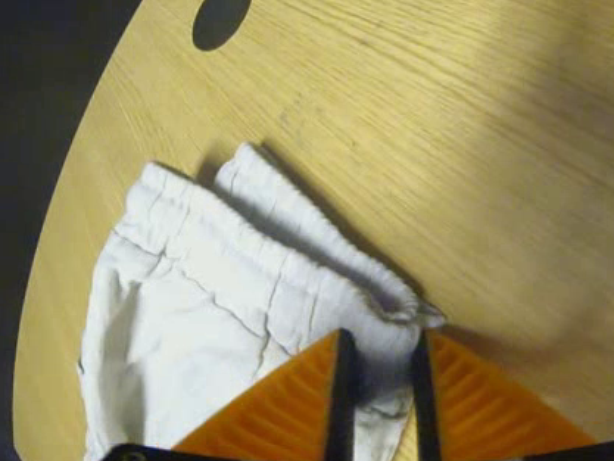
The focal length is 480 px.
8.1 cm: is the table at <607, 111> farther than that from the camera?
Yep
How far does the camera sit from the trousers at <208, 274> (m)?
0.196
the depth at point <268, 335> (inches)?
6.9
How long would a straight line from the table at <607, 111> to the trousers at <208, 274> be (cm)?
16.3
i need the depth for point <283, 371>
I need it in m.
0.122
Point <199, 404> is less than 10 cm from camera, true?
Nope
